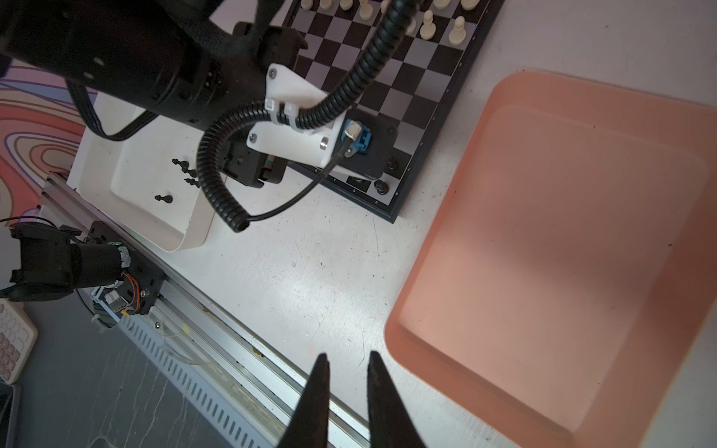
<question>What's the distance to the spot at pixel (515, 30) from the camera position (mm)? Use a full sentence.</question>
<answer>Looking through the camera, the spot at pixel (515, 30) is about 260 mm away.</answer>
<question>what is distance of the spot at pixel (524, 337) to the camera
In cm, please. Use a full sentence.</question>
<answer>The spot at pixel (524, 337) has a depth from the camera of 23.3 cm.</answer>
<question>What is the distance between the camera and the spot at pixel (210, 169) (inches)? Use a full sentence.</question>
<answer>The range from the camera to the spot at pixel (210, 169) is 4.9 in.</answer>
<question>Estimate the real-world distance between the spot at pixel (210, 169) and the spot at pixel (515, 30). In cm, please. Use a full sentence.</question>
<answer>The spot at pixel (210, 169) and the spot at pixel (515, 30) are 32.3 cm apart.</answer>
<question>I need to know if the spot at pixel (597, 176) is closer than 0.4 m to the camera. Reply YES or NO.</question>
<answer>YES</answer>
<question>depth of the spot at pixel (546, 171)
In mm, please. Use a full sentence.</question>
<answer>The camera is separated from the spot at pixel (546, 171) by 239 mm.</answer>
